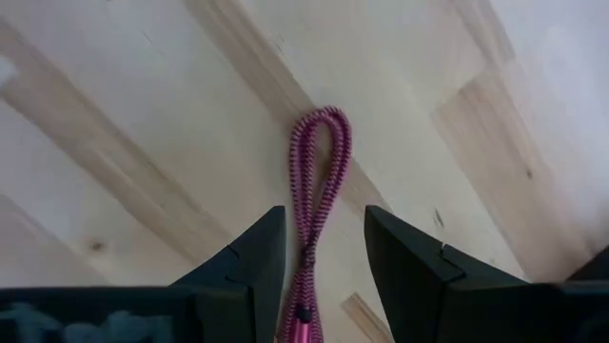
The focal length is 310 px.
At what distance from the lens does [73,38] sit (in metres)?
0.13

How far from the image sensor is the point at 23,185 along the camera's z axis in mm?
136

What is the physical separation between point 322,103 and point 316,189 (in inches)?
1.67

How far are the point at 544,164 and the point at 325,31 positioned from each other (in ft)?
0.50

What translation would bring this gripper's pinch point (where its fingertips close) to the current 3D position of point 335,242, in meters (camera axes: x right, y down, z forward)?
(0.008, 0.020, 0.060)

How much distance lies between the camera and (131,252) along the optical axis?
0.494 ft

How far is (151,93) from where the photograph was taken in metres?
0.14

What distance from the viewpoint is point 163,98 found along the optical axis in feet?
0.45

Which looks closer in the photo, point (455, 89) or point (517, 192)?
point (455, 89)

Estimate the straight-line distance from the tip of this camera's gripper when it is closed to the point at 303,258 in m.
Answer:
0.06

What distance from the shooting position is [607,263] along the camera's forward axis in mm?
202

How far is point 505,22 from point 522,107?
4.7cm

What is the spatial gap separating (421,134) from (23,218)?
0.20 meters

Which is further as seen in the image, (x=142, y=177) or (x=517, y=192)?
(x=517, y=192)

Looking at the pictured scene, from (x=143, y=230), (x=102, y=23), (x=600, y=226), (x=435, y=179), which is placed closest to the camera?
(x=102, y=23)

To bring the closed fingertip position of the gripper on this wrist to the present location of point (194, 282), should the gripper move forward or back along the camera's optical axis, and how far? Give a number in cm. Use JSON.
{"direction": "back", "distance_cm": 5.0}

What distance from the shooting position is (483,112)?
0.551ft

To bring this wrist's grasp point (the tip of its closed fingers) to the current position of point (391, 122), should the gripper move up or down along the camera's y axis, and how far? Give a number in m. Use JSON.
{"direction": "up", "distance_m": 0.043}

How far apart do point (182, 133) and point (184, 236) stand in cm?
5.1

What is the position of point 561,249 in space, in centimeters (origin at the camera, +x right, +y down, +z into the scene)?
(16.9, 5.1, 19.9)

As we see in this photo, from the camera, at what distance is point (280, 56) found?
14.3cm

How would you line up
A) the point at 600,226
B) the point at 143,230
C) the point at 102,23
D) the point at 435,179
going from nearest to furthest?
the point at 102,23 < the point at 143,230 < the point at 435,179 < the point at 600,226

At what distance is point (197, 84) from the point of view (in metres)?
0.14

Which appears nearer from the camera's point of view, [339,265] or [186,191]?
[186,191]

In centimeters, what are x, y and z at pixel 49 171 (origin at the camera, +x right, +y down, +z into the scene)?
(-11.2, 0.0, 13.7)

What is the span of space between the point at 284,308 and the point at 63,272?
0.11 metres

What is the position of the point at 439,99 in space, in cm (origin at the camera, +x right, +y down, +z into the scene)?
(7.2, -3.7, 16.2)
